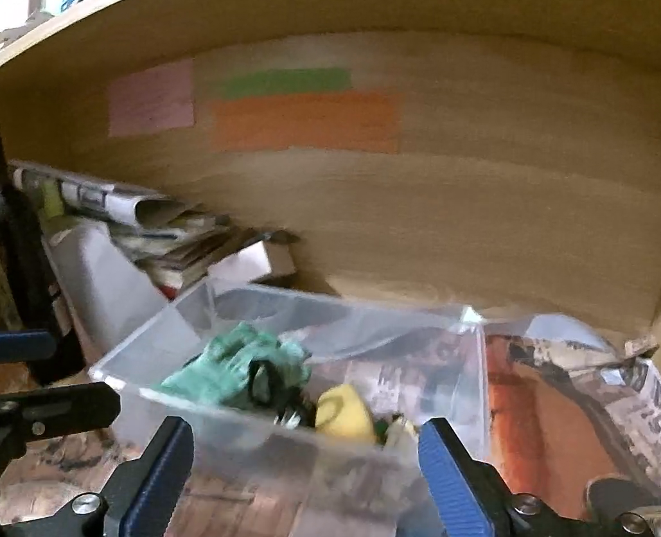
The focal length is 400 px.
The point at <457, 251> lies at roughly 409 millimeters from the camera.
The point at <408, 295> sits 443 millimeters from the camera.
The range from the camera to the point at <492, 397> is 332 millimeters.
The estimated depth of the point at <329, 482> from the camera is 206 millimeters.
